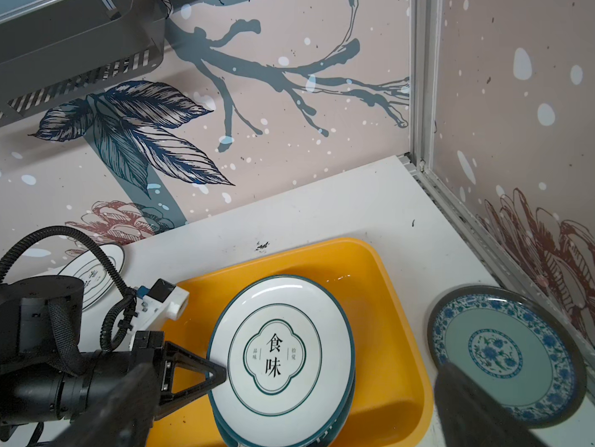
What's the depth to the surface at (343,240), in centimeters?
42.4 centimeters, roughly.
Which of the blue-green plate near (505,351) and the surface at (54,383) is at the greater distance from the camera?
The blue-green plate near (505,351) is more distant.
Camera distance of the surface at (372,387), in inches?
13.8 inches, roughly.
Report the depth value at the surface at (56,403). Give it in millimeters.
Around 256 millimeters.
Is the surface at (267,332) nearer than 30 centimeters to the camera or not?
Nope
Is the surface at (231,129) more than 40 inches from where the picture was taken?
Nope
